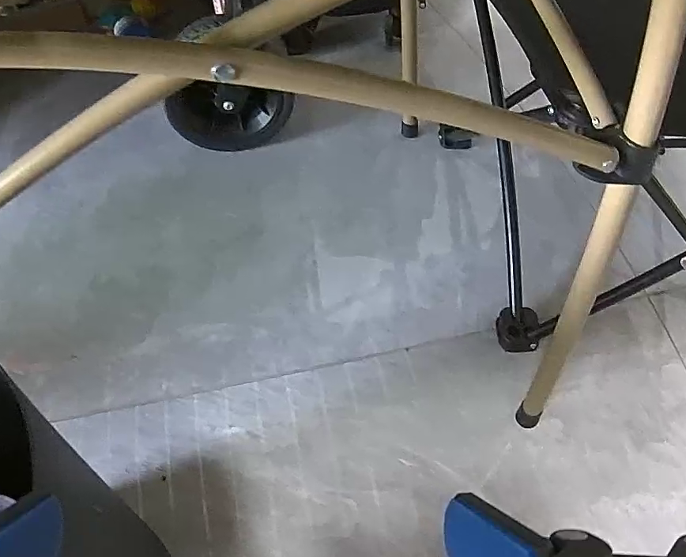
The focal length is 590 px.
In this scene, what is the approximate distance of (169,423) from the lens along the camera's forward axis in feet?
1.737

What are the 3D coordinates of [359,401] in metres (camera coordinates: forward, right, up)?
(0.541, 0.016, -0.114)

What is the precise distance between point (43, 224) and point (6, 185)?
541 millimetres

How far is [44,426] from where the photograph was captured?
0.250 metres

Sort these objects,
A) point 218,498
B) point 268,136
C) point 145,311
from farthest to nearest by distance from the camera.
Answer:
point 268,136 > point 145,311 > point 218,498

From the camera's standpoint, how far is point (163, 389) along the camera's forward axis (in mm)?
553

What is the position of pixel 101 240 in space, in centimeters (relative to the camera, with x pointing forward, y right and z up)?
(68.4, -29.6, 5.2)

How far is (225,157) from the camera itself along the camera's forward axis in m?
0.769

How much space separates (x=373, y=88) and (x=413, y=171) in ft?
1.717

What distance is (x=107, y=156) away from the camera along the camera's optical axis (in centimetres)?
78.9

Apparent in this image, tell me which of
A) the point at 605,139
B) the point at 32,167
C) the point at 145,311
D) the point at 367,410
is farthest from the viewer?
the point at 145,311

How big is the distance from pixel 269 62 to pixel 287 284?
433 millimetres

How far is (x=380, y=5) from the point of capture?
867 mm

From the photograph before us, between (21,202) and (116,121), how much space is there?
0.633m

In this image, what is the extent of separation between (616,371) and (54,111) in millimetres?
918

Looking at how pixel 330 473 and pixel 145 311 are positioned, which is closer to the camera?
pixel 330 473

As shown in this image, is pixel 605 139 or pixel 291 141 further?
pixel 291 141

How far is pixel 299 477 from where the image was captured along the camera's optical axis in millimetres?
494

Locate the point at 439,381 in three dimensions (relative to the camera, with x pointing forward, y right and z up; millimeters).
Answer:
(553, 94, -96)

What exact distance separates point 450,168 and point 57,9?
90.5 centimetres

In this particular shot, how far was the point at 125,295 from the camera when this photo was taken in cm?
62.9

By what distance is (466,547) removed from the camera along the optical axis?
0.117m

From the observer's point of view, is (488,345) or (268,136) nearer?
(488,345)
